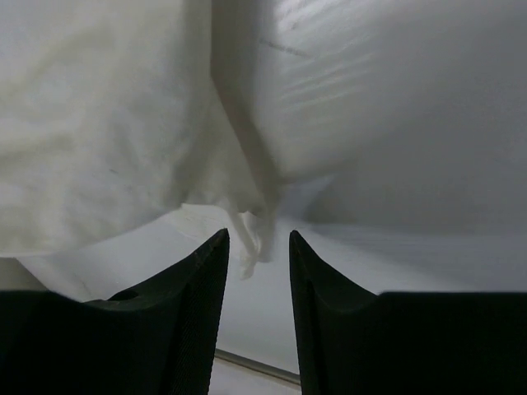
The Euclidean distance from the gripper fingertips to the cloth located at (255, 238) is 3 cm.
